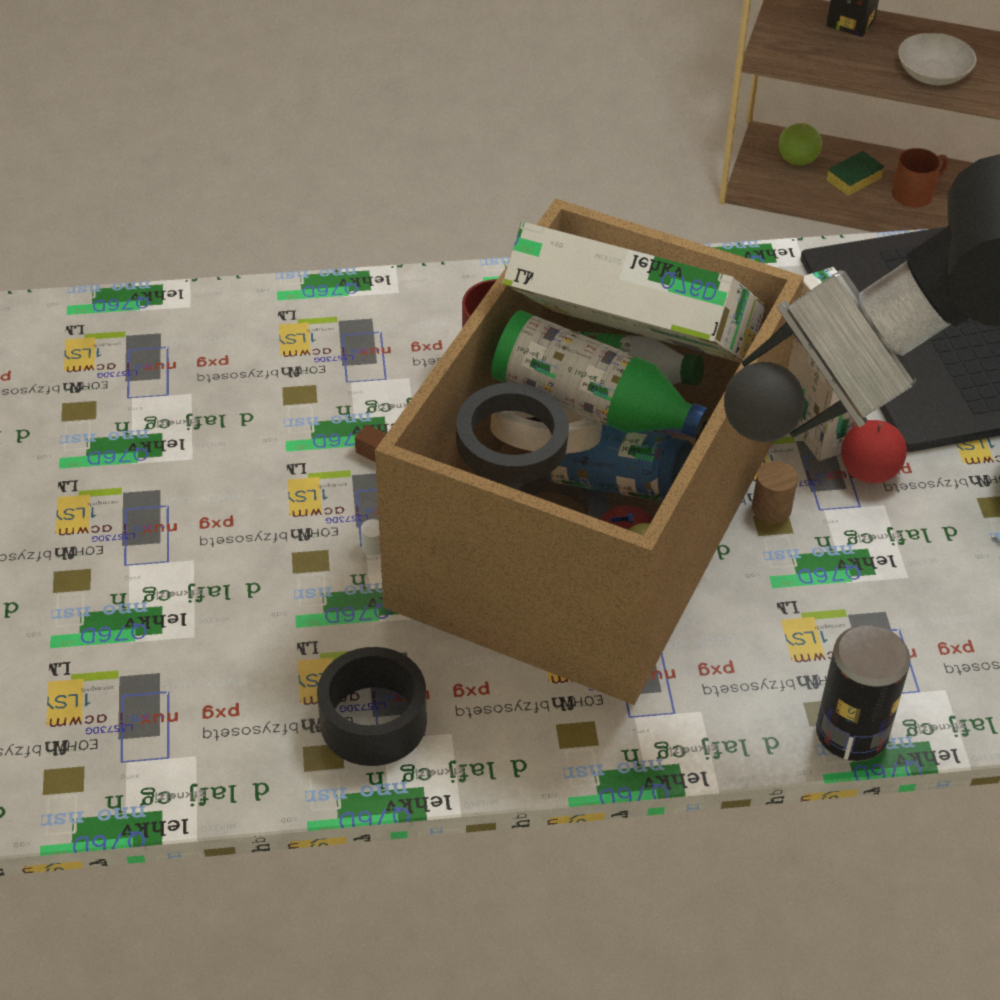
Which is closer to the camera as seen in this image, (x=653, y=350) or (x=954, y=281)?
(x=954, y=281)

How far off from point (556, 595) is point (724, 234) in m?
1.916

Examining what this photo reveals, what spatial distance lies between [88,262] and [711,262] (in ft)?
6.035

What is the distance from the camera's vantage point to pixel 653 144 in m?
3.670

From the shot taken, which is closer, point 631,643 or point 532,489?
point 631,643

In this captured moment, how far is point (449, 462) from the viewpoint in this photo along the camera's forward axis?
6.022ft

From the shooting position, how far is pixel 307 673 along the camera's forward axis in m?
1.785

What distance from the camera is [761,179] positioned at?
3594 mm

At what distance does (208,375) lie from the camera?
6.705 ft

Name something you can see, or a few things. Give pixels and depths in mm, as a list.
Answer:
- ball [764,401]: 1566 mm

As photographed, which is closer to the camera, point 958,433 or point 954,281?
point 954,281

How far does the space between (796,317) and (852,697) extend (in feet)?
1.111

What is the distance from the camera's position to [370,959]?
8.274 ft

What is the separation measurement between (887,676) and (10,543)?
2.798 feet

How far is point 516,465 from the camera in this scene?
1720mm

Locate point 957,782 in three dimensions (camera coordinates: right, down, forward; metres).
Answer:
(0.413, 0.255, 1.738)

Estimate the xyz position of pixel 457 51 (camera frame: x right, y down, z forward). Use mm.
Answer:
(-85, -900, 3861)

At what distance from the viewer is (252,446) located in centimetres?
197.6
